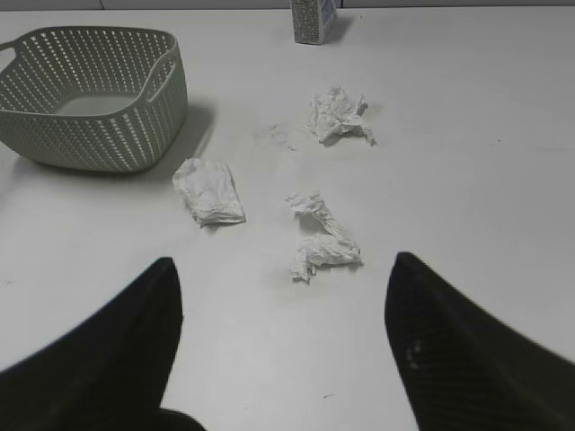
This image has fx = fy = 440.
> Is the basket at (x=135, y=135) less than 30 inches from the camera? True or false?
true
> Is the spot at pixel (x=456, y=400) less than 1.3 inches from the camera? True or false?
false
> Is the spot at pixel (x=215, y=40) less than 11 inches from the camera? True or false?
false
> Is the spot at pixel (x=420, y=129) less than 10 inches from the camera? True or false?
false
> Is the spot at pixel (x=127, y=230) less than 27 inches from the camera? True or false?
true
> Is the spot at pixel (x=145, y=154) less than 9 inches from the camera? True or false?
false
